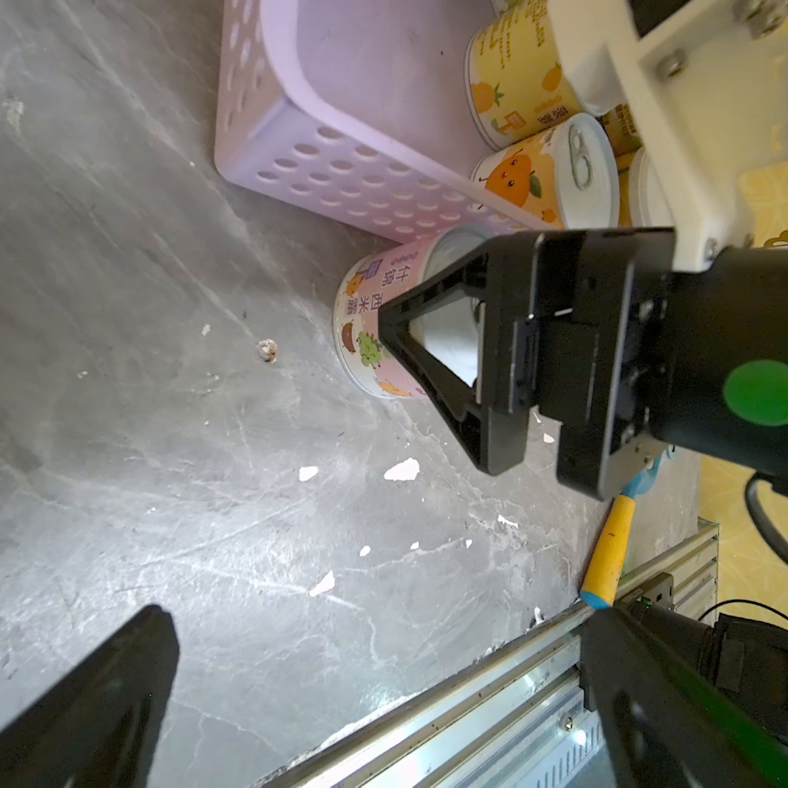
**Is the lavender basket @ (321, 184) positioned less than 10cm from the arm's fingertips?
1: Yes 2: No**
2

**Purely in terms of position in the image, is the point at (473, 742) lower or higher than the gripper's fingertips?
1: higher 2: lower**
2

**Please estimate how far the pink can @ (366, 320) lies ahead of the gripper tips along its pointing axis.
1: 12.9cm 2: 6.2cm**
1

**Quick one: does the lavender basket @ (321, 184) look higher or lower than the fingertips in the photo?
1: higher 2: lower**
1

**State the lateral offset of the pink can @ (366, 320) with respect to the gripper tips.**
0.4cm to the left

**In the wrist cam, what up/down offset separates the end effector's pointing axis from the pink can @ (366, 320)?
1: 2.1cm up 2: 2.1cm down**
1

